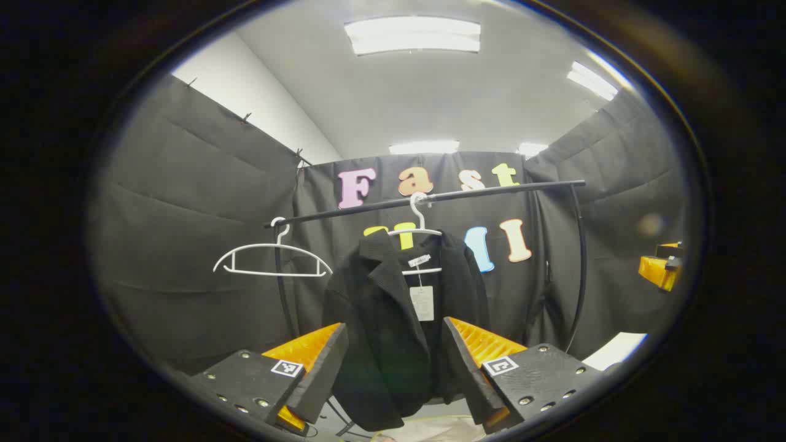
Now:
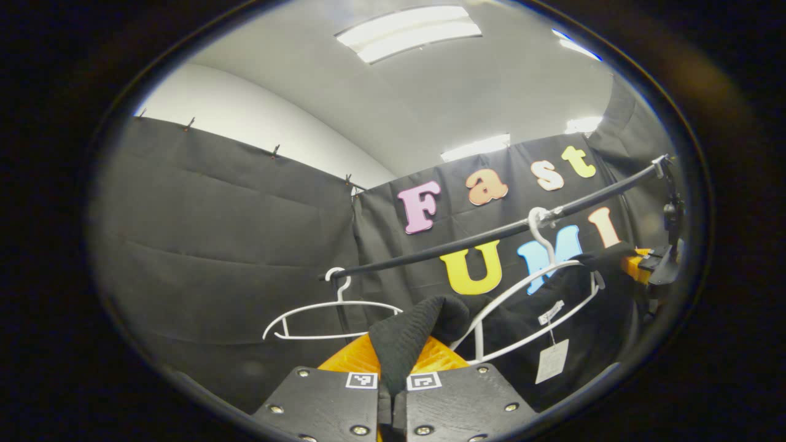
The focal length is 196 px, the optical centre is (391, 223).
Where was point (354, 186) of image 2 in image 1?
[301, 160]
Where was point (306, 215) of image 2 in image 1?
[256, 178]
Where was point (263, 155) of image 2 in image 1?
[235, 119]
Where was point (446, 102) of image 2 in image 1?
[411, 102]
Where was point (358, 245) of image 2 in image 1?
[294, 211]
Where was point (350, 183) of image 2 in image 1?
[300, 156]
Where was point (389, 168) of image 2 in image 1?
[340, 152]
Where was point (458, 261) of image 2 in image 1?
hidden
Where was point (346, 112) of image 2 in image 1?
[318, 90]
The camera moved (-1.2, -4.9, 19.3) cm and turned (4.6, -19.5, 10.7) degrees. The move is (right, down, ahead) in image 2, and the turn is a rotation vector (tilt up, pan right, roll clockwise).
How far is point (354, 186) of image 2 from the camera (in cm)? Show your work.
Same point in image 1: (301, 160)
Lens distortion: too large to triangulate
Depth by eye ≈ 166.9 cm
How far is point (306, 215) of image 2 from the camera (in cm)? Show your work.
Same point in image 1: (256, 178)
Lens distortion: too large to triangulate
Depth by eye ≈ 110.3 cm
